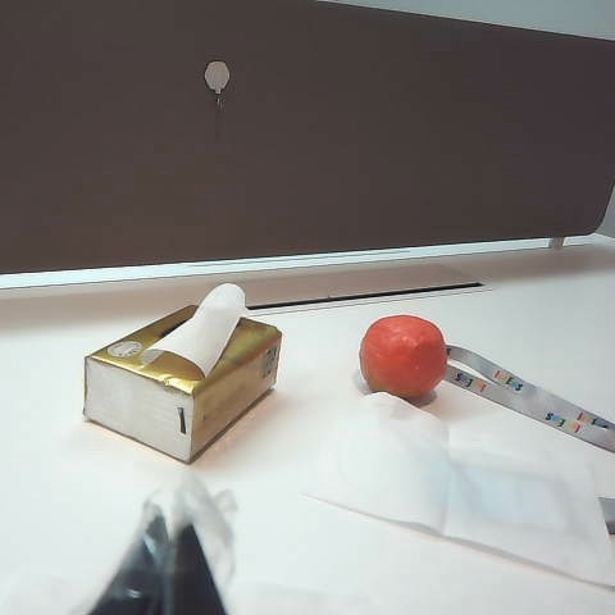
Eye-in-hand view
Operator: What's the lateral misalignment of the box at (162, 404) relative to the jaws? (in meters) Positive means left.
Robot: 0.037
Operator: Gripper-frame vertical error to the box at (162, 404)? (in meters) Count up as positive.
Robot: -0.168
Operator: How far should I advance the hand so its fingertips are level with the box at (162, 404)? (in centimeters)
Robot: 24.9
